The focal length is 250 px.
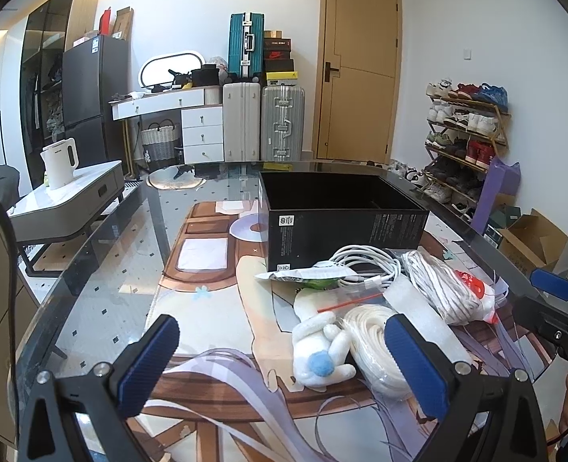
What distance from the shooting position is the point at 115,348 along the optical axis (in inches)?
5.88

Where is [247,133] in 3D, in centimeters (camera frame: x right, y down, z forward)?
(-29.0, -78.0, 183.5)

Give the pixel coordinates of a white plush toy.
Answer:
(319, 350)

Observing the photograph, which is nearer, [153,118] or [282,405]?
[282,405]

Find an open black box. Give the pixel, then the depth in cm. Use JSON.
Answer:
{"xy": [340, 215], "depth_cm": 21.2}

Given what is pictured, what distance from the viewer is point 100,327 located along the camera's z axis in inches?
6.46

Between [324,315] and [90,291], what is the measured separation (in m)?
0.245

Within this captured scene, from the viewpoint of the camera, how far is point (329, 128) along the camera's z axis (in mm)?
2347

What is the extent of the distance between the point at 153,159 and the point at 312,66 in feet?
5.664

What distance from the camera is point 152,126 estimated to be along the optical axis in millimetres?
1962

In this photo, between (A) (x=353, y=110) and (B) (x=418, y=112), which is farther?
(A) (x=353, y=110)

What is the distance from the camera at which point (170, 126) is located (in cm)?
175.8

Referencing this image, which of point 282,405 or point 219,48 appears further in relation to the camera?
point 219,48

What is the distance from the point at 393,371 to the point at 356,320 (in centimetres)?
4.9

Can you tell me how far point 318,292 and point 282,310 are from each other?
3.7 cm

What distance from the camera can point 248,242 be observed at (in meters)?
0.294

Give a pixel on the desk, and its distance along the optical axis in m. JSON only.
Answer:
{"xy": [97, 282], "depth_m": 0.214}

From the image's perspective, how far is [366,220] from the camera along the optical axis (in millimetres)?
217

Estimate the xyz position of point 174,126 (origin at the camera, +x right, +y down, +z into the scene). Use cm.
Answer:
(-91.8, -89.7, 179.6)

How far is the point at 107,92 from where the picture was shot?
57.60 inches
